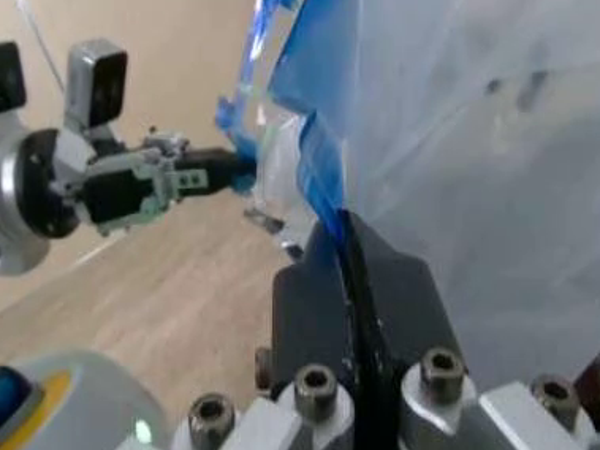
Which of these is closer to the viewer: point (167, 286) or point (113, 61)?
point (113, 61)

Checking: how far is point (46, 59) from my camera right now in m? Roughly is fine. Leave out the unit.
2.2

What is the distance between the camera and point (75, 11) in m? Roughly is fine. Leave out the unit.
2.2

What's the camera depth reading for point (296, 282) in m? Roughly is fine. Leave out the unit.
0.1

